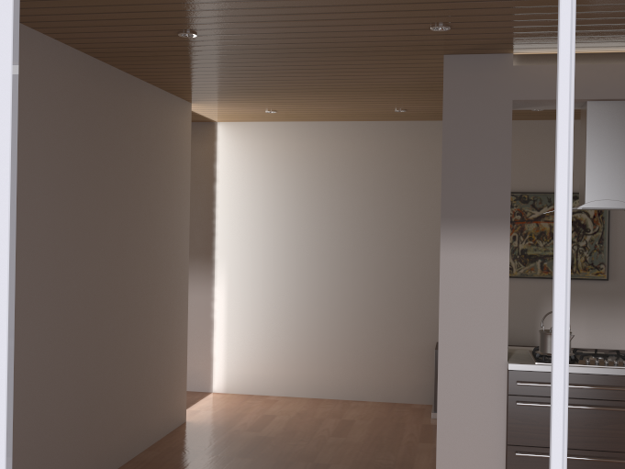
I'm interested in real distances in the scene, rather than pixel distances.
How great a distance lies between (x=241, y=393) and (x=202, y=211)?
1850mm

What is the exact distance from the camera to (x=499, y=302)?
4.75m

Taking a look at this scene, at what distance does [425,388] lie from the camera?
775 centimetres

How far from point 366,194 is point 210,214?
158 centimetres

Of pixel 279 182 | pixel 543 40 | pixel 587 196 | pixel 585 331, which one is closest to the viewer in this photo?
pixel 543 40

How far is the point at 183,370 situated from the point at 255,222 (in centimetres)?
183

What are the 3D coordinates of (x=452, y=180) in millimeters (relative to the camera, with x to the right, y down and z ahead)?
(829, -320, 4802)

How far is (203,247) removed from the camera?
815cm

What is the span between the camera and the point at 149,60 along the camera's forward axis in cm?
512

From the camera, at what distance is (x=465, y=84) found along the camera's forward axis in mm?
4782

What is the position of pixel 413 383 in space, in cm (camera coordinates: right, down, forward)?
(96, 142, 777)

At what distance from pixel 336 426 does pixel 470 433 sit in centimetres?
222

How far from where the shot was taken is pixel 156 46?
4.71 m

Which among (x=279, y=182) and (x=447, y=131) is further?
(x=279, y=182)

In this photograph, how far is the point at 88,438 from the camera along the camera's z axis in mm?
5100

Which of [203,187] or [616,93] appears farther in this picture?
[203,187]

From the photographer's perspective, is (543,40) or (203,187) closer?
(543,40)

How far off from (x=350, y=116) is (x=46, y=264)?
146 inches

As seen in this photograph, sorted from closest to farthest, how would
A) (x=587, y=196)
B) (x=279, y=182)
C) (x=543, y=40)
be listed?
1. (x=543, y=40)
2. (x=587, y=196)
3. (x=279, y=182)

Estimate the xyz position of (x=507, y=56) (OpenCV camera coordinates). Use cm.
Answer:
(114, -104, 474)

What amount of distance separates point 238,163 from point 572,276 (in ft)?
11.0

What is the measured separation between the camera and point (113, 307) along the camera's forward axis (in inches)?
214

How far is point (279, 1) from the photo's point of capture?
3.73 meters
